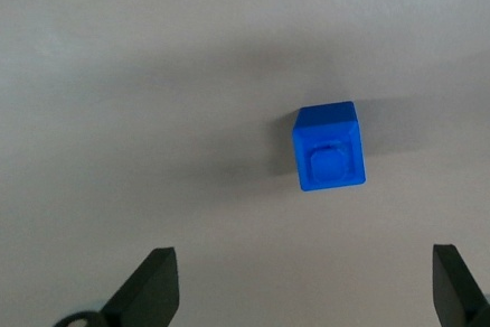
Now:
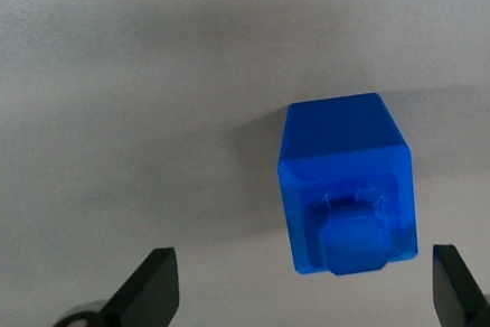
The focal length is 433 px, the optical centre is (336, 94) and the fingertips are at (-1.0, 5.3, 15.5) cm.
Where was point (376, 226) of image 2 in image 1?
[338, 157]
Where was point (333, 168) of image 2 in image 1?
[319, 132]
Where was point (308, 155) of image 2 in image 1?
[307, 125]
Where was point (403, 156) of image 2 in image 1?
[355, 126]
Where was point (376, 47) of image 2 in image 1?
[351, 74]
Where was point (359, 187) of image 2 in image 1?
[332, 141]
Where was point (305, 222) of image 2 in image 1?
[305, 159]
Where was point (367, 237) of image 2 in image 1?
[334, 164]
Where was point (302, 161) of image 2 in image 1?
[304, 129]
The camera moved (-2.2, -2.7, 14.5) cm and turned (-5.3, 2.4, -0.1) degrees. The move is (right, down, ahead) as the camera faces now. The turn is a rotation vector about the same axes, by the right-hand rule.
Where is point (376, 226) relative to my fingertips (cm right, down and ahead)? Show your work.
Match in image 1: (338, 157)
Lens distortion: small
Corrected for the turn = (338, 157) rotated by (5.3, -2.4, 0.1) degrees = (320, 117)
Parallax in y = 117 - 226 = -109 px
Pixels from centre = 117 - 94 = 23 px
Depth = (focal length × move down - pixels from centre × move ahead) / parallax = (433 × (-2.7) - 23 × 14.5) / (-109) = (-1169.1 - 333.5) / (-109) = -1502.6 / (-109) = 13.8 cm
Right of the camera = (x - centre x) × depth / focal length = (376 - 336) × 13.8 / 433 = 1.3 cm
Down from the camera = (y - centre y) × depth / focal length = (226 - 94) × 13.8 / 433 = 4.2 cm
From the fingertips = (right, down, depth) - fingertips = (1.3, 4.2, 13.8) - (-1.0, 5.3, 15.5) = (2.3, -1.1, -1.7) cm
Between the fingers? maybe
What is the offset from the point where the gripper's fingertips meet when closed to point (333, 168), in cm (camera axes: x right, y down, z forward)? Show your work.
Match in image 1: (319, 132)
Lens distortion: small
Corrected for the turn = (319, 132) rotated by (5.3, -2.4, 0.1) degrees = (301, 92)
Parallax in y = 92 - 168 = -76 px
Pixels from centre = 92 - 94 = -2 px
Depth = (focal length × move down - pixels from centre × move ahead) / parallax = (433 × (-2.7) - (-2) × 14.5) / (-76) = (-1169.1 - (-29)) / (-76) = -1140.1 / (-76) = 15.0 cm
Right of the camera = (x - centre x) × depth / focal length = (333 - 336) × 15.0 / 433 = -0.1 cm
Down from the camera = (y - centre y) × depth / focal length = (168 - 94) × 15.0 / 433 = 2.6 cm
From the fingertips = (right, down, depth) - fingertips = (-0.1, 2.6, 15.0) - (-1.0, 5.3, 15.5) = (0.9, -2.7, -0.5) cm
Between the fingers? no
